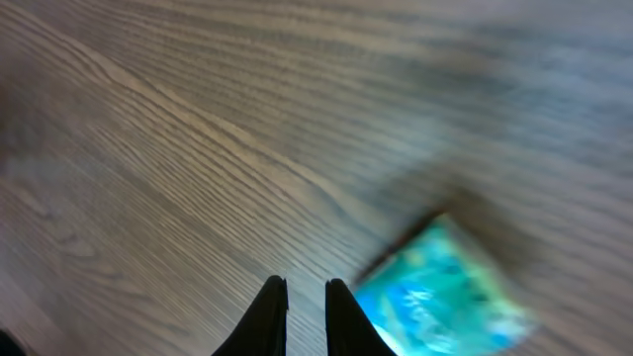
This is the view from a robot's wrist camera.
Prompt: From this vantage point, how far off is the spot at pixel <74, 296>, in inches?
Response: 11.9

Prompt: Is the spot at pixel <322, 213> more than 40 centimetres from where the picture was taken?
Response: No.

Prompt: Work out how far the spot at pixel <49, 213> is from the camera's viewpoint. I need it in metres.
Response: 0.294

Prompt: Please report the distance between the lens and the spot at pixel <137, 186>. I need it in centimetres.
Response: 23.8

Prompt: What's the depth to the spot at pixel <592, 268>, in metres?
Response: 0.132

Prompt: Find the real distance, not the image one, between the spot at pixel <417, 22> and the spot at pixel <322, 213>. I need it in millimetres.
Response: 105

